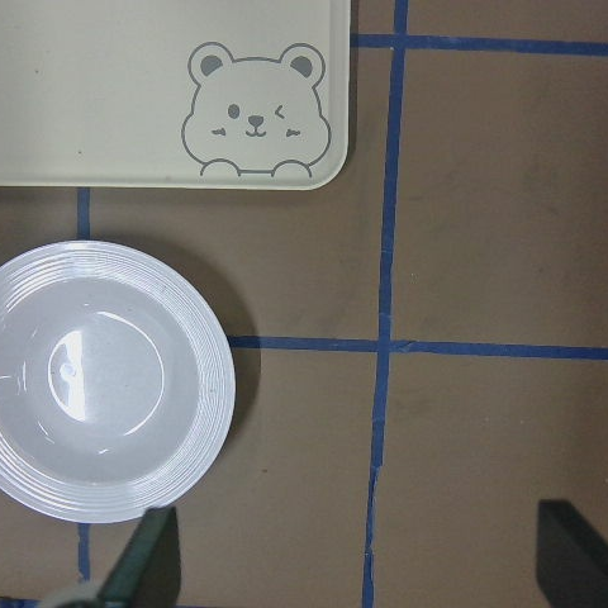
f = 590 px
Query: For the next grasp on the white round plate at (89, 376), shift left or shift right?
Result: Left, no doubt.
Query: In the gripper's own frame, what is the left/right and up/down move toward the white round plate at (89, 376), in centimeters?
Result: You'd move 19.2cm left and 3.7cm down.
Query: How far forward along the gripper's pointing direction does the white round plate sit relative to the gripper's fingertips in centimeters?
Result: Roughly 31.6cm ahead of the tips.
